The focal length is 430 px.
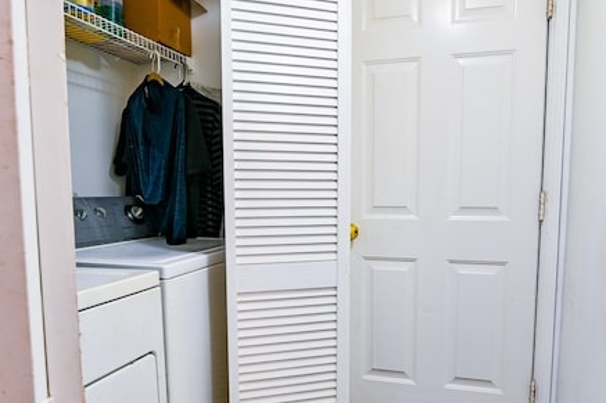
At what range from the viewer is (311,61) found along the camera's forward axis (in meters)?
1.48

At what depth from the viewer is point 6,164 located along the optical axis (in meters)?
0.43

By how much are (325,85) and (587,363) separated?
124 cm

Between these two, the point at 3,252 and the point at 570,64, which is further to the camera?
the point at 570,64

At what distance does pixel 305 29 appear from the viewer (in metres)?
1.48

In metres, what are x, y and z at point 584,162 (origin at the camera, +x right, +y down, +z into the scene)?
(0.98, -0.14, 1.44)

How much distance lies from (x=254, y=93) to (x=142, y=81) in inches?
32.8

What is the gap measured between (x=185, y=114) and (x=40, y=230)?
1384 millimetres

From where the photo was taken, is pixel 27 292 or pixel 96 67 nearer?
pixel 27 292

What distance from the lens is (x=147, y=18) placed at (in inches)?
72.4

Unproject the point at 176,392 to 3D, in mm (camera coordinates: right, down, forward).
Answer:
(-387, 595, 1342)

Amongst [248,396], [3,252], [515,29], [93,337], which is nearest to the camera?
[3,252]

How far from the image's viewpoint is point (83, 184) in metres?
1.78

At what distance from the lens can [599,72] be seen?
1318mm

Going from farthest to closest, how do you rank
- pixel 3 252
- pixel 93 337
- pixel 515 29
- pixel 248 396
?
pixel 515 29, pixel 248 396, pixel 93 337, pixel 3 252

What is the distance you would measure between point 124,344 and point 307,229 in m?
0.65

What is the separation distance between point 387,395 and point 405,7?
1721 millimetres

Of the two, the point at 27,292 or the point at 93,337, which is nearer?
the point at 27,292

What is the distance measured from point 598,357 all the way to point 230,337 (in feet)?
3.73

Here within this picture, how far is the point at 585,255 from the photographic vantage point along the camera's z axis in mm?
1361

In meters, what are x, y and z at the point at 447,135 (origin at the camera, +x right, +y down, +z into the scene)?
(0.61, -0.28, 1.82)

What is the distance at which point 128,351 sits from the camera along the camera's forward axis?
117 cm

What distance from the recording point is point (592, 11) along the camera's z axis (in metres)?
1.44
